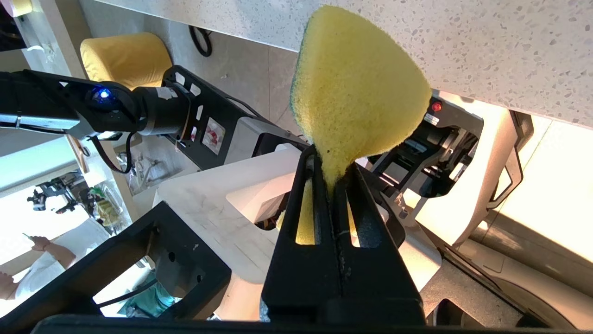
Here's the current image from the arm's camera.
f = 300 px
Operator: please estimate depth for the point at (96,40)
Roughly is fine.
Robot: 187 cm.
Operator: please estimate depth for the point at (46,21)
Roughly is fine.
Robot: 94 cm.
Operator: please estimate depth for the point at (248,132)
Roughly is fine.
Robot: 50 cm.
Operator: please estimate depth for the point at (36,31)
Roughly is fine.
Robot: 104 cm.
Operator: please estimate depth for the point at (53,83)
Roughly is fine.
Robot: 39 cm.
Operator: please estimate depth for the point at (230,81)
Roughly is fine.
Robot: 188 cm.
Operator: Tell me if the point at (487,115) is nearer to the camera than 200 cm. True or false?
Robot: True.
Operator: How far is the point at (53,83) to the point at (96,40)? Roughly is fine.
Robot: 190 cm.
